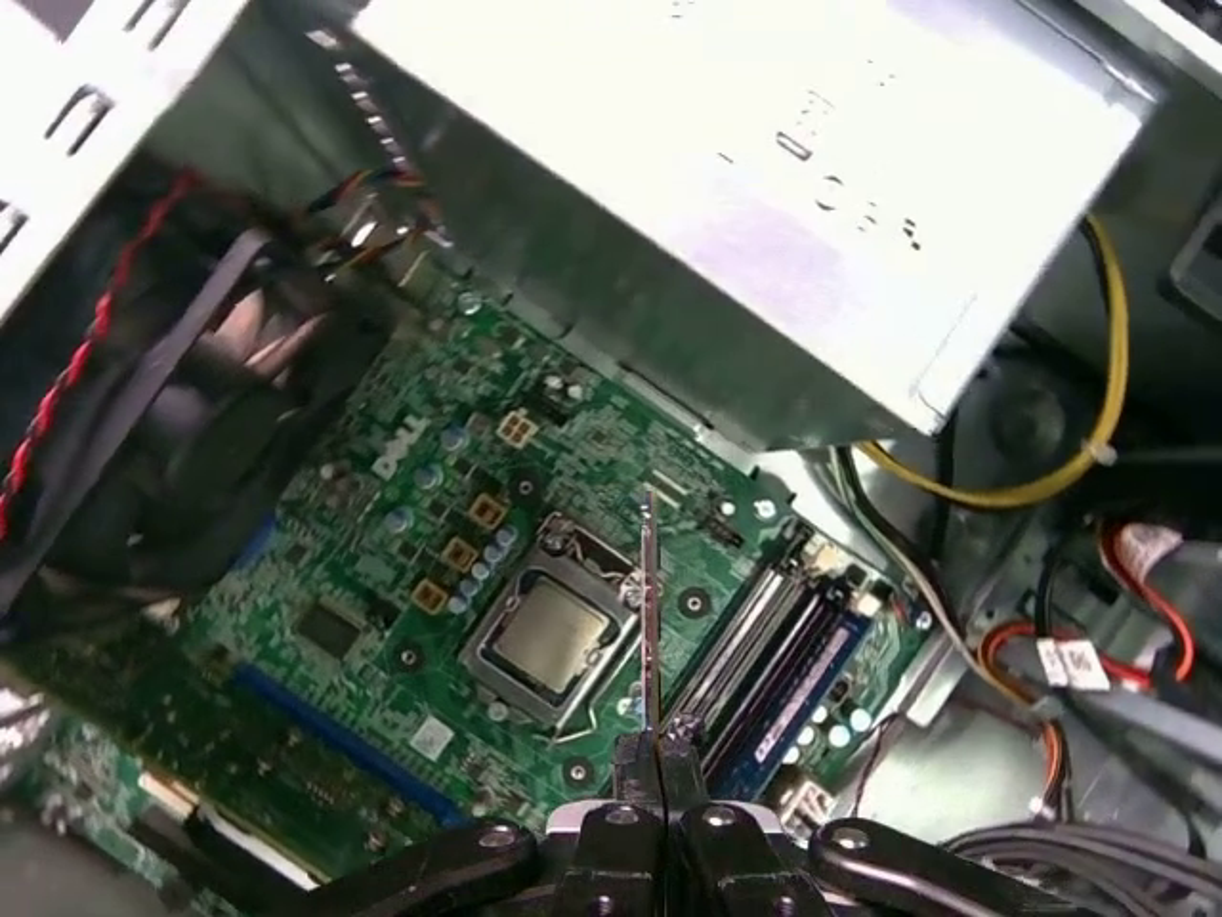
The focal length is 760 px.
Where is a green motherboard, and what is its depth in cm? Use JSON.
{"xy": [485, 459], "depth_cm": 27.7}
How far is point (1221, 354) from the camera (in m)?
0.220
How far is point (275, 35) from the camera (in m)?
0.149
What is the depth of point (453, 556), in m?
0.270
